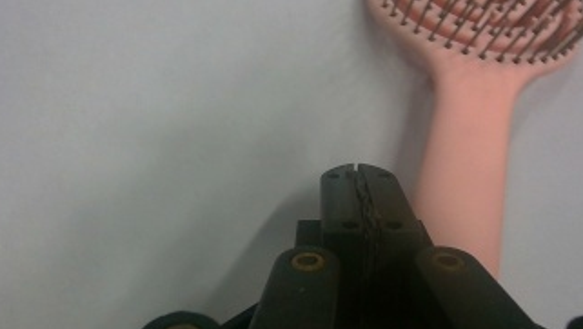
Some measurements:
point column 347, row 186 or point column 295, row 306 in front: point column 295, row 306
point column 522, row 293 camera range: 105 mm
lens-to-point column 416, row 73 distance: 128 mm
point column 287, row 26 distance to camera: 136 mm
point column 522, row 293 to point column 347, row 186 straight line: 62 mm
point column 0, row 140 depth: 128 mm
